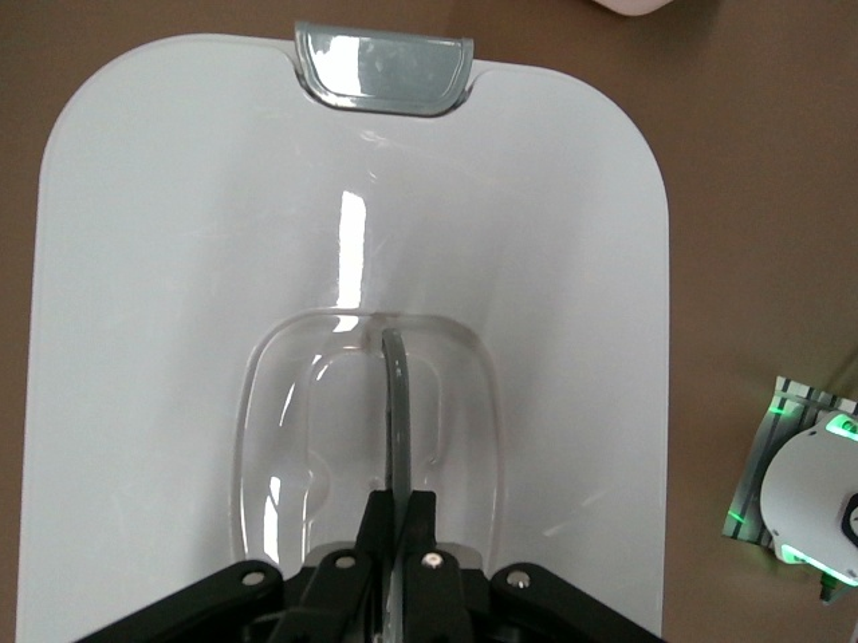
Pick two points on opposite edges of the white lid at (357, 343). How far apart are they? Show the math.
True size ~ 21.8 cm
Opposite edges: (30, 336), (668, 351)
Size in pixels = sqrt((668 - 30)**2 + (351 - 336)**2) = 638 px
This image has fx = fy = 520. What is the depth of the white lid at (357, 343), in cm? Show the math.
Depth = focal length * true size / size in pixels = 520 * 21.8 / 638 = 17.8 cm
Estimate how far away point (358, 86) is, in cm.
18.1
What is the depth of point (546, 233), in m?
0.199
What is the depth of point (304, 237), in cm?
19.2
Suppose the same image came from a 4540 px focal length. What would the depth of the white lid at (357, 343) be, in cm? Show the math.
Depth = focal length * true size / size in pixels = 4540 * 21.8 / 638 = 155.1 cm
